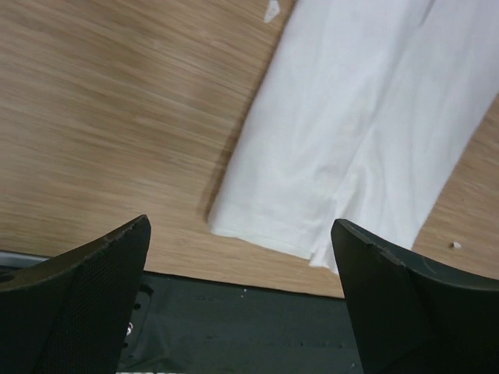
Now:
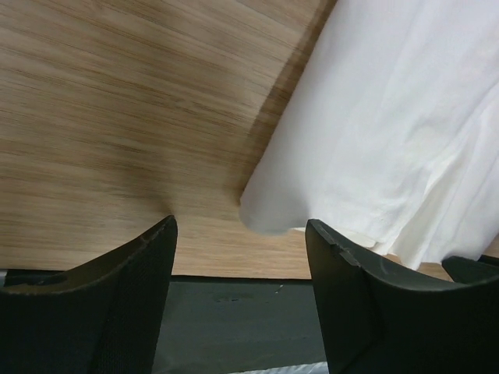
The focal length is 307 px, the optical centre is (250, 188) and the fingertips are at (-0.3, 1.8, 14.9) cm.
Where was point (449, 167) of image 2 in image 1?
[350, 199]
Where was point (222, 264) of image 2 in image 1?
[200, 268]
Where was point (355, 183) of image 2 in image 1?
[283, 208]
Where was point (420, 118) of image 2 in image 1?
[319, 166]
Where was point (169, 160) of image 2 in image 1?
[163, 191]
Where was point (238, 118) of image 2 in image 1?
[205, 167]
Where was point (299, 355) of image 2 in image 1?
[267, 361]
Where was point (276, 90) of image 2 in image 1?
[224, 152]
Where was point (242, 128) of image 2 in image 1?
[207, 173]
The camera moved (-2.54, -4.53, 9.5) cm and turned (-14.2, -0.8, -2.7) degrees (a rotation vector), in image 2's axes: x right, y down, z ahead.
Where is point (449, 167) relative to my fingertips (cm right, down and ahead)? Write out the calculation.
Match in image 1: (350, 199)
Lens distortion: small
Without the rotation = (350, 199) rotated by (14.2, 0.8, 2.7) degrees = (358, 127)
Parallax in x = 358 - 449 = -91 px
Pixels from centre = 358 - 250 = 108 px
Depth = (focal length * move right - pixels from centre * move ahead) / parallax = (307 * (-2.54) - 108 * 9.5) / (-91) = (-779.78 - 1026) / (-91) = -1805.78 / (-91) = 19.8 cm
Right of the camera ~ 13.0 cm
Down from the camera ~ -1.4 cm
Offset = (right, down, depth) - fingertips = (13.0, -1.4, 19.8) - (-0.3, 1.8, 14.9) = (13.3, -3.2, 4.9) cm
If I closed now, would that point be between the fingertips? no
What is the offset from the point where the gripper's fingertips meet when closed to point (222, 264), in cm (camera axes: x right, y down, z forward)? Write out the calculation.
Match in image 1: (200, 268)
Lens distortion: small
Without the rotation = (200, 268) rotated by (14.2, 0.8, 2.7) degrees = (204, 188)
Parallax in y = 188 - 264 = -76 px
Pixels from centre = 188 - 188 = 0 px
Depth = (focal length * move down - pixels from centre * move ahead) / parallax = (307 * (-4.53) - 0 * 9.5) / (-76) = (-1390.71 - 0) / (-76) = -1390.71 / (-76) = 18.3 cm
Right of the camera = (x - centre x) * depth / focal length = (222 - 250) * 18.3 / 307 = -1.7 cm
Down from the camera = (y - centre y) * depth / focal length = (264 - 188) * 18.3 / 307 = 4.5 cm
Offset = (right, down, depth) - fingertips = (-1.7, 4.5, 18.3) - (-0.3, 1.8, 14.9) = (-1.4, 2.7, 3.4) cm
If I closed now, would that point be between the fingertips? no
